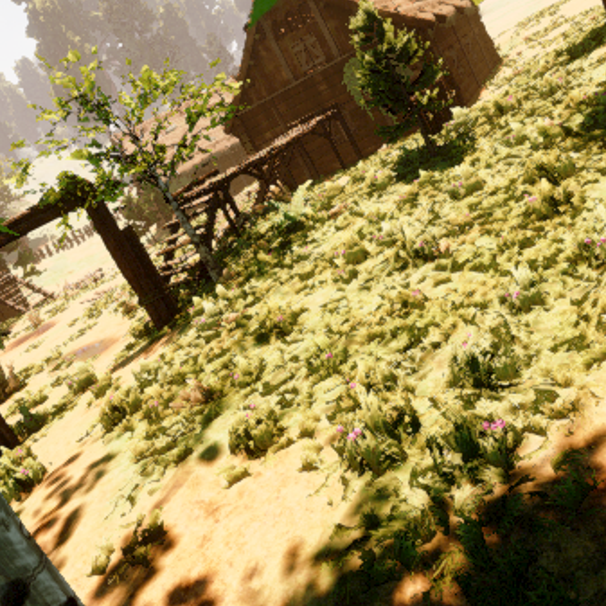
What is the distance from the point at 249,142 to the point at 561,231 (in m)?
17.2

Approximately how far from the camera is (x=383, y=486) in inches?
184

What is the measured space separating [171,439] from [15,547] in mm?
6157

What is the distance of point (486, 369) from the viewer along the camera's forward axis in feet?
16.5

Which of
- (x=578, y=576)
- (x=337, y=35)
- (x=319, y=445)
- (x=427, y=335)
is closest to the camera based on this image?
(x=578, y=576)

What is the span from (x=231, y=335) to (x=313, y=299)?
1.45 m

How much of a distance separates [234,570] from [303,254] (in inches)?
259

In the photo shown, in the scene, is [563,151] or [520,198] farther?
[563,151]

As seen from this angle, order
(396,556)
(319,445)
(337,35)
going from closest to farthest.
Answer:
(396,556)
(319,445)
(337,35)

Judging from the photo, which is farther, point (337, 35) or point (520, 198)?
point (337, 35)

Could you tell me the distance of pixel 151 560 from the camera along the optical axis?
5.45m

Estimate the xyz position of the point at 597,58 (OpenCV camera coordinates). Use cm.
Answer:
(584, -485, 1074)

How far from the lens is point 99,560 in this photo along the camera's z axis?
5630 mm

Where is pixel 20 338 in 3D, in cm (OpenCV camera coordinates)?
(-1042, 117, 2171)

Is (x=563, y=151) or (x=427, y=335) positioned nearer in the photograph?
(x=427, y=335)

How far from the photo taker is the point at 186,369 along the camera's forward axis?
28.1 ft

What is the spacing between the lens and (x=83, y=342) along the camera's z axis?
15915mm

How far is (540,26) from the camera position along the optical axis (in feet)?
85.7

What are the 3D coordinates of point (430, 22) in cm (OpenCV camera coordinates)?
(416, -914, 1749)

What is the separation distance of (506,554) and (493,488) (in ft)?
2.10

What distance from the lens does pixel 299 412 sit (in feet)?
20.9

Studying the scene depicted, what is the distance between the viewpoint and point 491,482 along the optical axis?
418cm

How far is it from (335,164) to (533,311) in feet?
54.7
